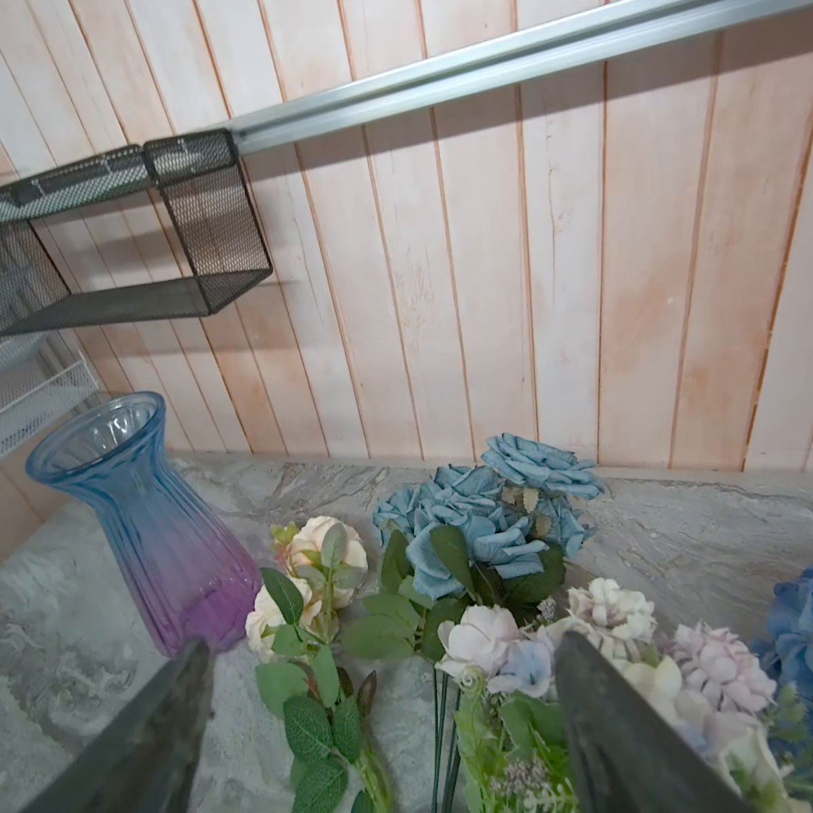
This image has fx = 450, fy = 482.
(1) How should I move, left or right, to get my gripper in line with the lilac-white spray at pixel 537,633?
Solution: Right
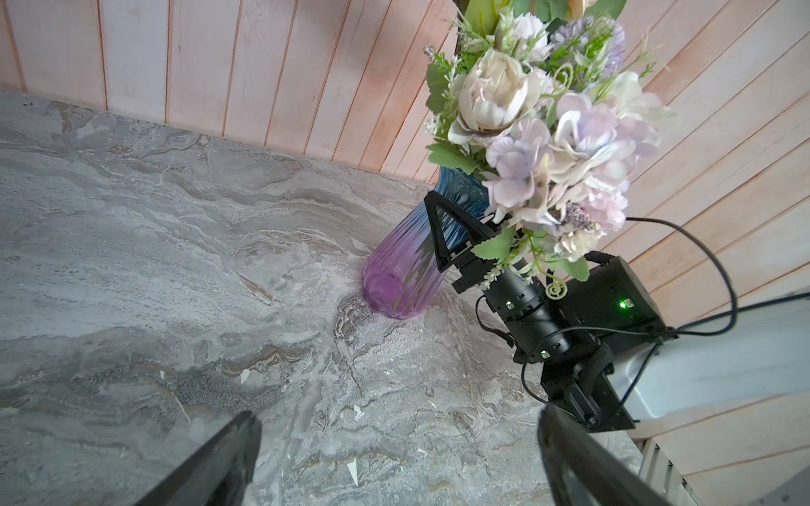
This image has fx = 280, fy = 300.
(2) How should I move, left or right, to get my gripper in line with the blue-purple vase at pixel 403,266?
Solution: Right
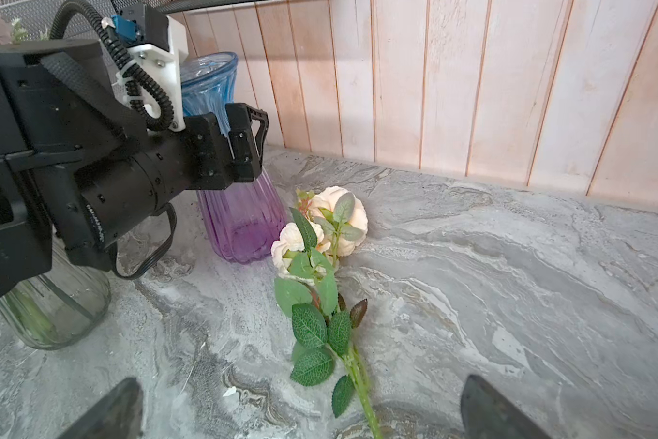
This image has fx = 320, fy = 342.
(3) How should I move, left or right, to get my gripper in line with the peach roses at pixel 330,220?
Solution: Right
